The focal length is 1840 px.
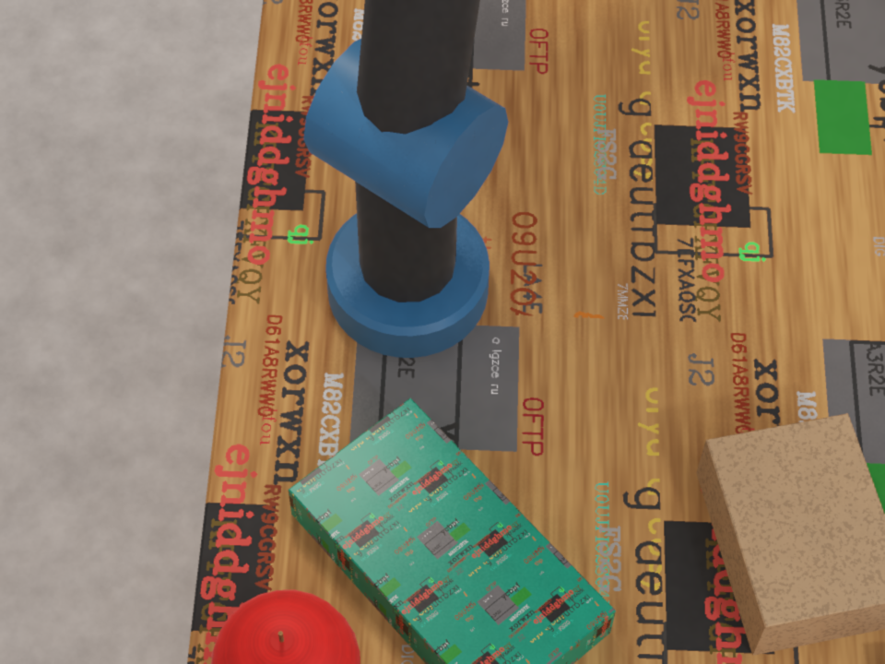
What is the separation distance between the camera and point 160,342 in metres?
2.196

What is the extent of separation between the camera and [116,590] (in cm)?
203.5

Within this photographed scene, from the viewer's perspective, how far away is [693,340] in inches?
45.61

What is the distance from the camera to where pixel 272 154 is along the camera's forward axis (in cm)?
122.8

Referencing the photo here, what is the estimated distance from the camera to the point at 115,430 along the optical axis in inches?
84.10

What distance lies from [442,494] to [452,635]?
0.086 metres

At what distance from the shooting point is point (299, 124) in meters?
1.241

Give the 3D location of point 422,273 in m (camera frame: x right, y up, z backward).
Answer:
(-0.012, 0.035, -1.103)

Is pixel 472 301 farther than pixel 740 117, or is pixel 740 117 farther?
pixel 740 117

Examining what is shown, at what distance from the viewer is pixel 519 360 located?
1.150 m

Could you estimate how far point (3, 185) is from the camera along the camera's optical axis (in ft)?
7.575

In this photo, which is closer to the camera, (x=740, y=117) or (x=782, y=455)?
(x=782, y=455)

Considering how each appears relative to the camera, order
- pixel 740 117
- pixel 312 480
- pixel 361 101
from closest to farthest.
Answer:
pixel 361 101, pixel 312 480, pixel 740 117

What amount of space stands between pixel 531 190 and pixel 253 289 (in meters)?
0.196

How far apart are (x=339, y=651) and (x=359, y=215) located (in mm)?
261

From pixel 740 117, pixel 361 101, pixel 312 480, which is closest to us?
pixel 361 101

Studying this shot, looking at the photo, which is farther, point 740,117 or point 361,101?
point 740,117

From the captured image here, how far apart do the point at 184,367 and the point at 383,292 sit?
3.571 ft

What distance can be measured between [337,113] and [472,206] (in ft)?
0.736

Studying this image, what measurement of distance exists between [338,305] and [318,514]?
0.474 feet

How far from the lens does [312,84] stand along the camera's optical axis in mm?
1258

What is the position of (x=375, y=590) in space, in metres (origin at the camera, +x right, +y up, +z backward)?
(-0.038, -0.146, -1.040)

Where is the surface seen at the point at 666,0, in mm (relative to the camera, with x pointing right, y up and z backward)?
(158, 235, -1299)
